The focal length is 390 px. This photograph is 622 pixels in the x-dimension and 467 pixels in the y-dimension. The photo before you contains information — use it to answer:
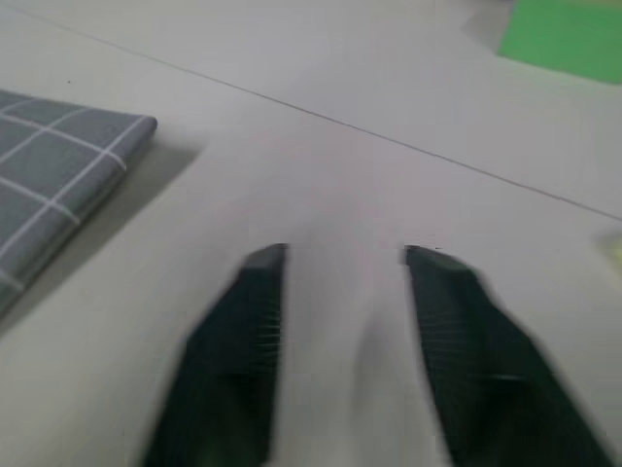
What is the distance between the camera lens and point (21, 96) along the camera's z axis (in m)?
0.22

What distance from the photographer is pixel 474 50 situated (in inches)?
12.98

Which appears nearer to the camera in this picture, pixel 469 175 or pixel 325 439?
pixel 325 439

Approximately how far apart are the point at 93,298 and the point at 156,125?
10.8cm

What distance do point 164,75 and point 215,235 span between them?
17.9cm

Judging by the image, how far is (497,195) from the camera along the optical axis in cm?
20.0

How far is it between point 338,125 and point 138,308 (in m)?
0.16

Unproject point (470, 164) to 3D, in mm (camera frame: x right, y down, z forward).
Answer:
(94, -39, 219)

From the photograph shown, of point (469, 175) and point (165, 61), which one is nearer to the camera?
point (469, 175)

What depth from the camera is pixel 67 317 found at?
14.4 cm

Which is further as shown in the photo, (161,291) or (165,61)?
(165,61)

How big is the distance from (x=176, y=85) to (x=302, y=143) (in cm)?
11.7

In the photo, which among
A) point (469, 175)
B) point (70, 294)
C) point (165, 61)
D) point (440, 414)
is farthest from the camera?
point (165, 61)

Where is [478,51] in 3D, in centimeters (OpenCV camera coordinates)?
(14.9, -15.8, 33.0)

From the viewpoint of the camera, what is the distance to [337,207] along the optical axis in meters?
0.19

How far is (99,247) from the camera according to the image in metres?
0.17

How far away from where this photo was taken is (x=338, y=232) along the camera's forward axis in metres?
0.17

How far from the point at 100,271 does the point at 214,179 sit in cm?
7.1

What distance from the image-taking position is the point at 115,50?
314 millimetres

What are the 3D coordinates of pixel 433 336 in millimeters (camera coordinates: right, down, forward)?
(26, 21, 79)

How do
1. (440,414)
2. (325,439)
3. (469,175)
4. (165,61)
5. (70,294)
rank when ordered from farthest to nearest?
(165,61) > (469,175) > (70,294) > (325,439) > (440,414)

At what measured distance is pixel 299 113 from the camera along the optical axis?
0.25 metres

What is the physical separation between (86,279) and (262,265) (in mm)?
109
